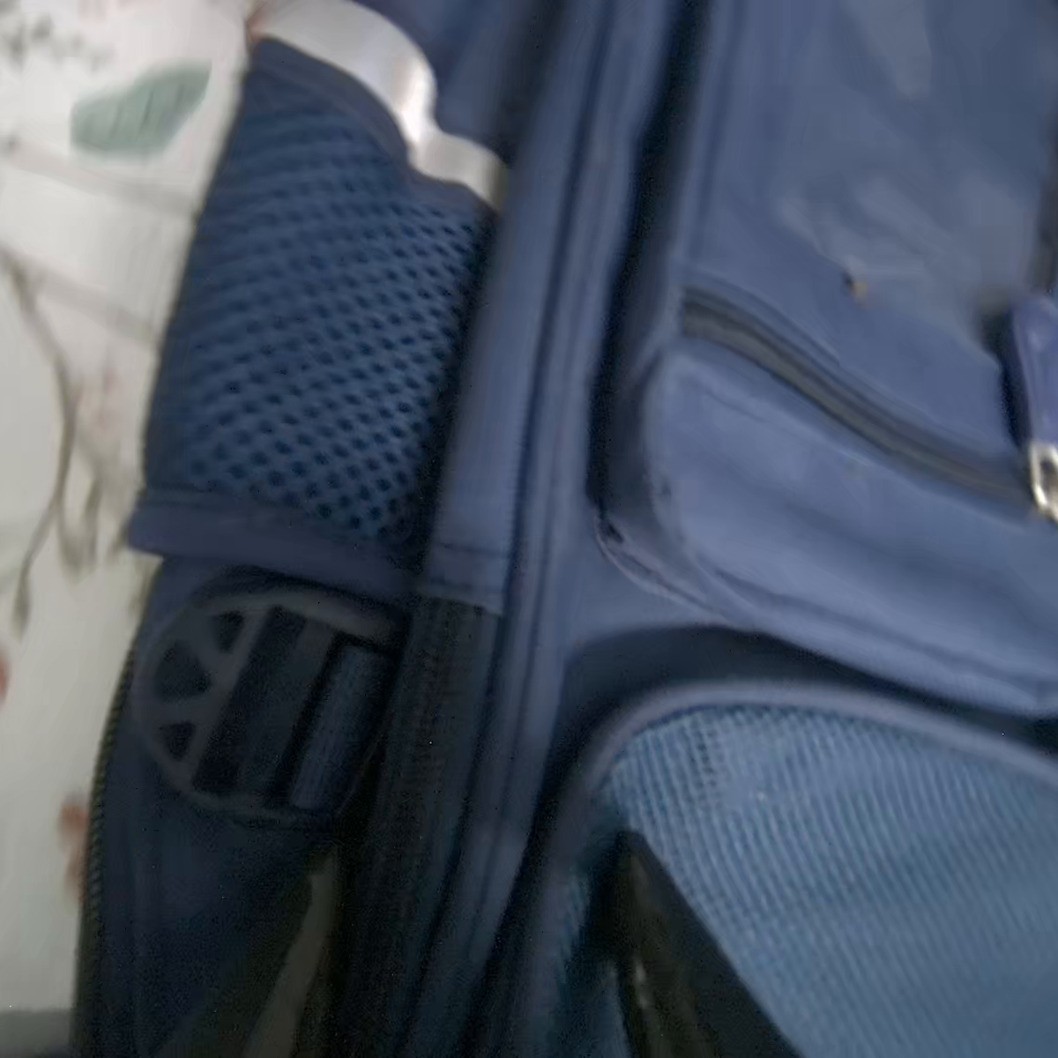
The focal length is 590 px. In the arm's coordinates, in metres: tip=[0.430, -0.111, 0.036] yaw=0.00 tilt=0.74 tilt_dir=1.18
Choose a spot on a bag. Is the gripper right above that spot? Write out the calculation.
Bag: pixel (740, 380)
Where the gripper would land: (468, 871)
Error right in the image ≈ 0.038 m
Error up in the image ≈ 0.072 m
Image right, in the arm's axes = (cos(yaw), sin(yaw)) = (cos(0.00), sin(0.00)) = (1.000, 0.000)
Image up, in the arm's axes = (-sin(yaw), cos(yaw)) = (0.000, 1.000)
Move = error right × image right + error up × image up = 0.038 × (1.000, 0.000) + 0.072 × (0.000, 1.000) = (0.038, 0.072) m
Target = tip + move = (0.430, -0.111) + (0.038, 0.072) = (0.468, -0.039) m
Distance to move = √(0.038² + 0.072²) = 0.081 m
Lined up (within 0.02 m)? 0.081 ≥ 0.02, so no
